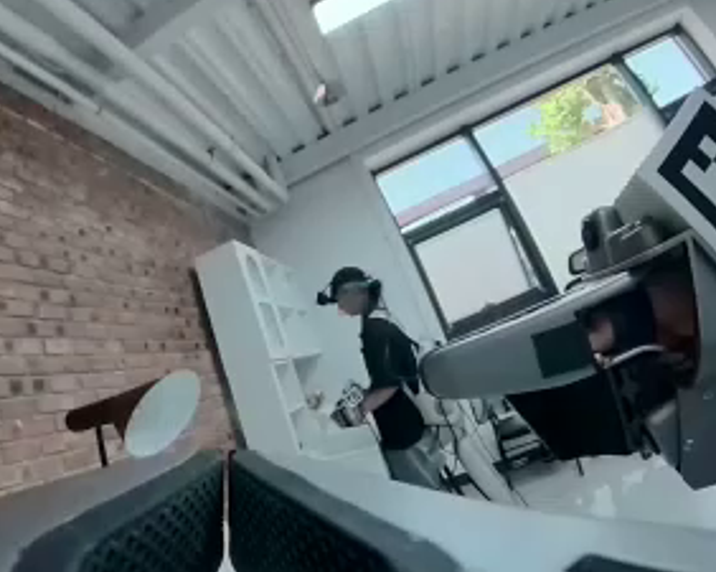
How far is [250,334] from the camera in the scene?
5.815 feet

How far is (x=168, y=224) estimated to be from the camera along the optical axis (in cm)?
186.1

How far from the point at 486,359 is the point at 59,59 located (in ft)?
5.30

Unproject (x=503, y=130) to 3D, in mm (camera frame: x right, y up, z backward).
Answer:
(1343, 1321, -3384)

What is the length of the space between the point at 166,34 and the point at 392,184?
2378mm

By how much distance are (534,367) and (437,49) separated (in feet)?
10.45

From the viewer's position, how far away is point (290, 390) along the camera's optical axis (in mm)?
1857

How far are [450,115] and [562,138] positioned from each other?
1.05m

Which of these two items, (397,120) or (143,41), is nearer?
(143,41)

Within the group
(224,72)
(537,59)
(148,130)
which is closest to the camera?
(148,130)

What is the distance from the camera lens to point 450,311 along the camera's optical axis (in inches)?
130.30

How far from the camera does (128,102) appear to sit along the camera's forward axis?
136.0cm

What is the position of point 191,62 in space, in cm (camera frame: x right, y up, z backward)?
(-83.2, 124.5, -176.5)

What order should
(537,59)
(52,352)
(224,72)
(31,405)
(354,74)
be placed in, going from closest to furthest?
(31,405) → (52,352) → (224,72) → (354,74) → (537,59)

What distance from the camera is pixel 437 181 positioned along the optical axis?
3405mm

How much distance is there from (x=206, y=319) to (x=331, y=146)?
1965mm

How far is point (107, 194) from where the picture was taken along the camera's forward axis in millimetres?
1412

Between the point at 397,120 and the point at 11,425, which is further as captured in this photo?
the point at 397,120

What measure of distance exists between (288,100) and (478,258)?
1981 millimetres

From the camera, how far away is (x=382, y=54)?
2.52 meters

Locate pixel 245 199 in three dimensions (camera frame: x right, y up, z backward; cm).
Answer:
(-85.1, 68.0, -285.5)

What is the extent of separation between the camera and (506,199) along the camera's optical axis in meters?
3.30

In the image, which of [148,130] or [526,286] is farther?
[526,286]
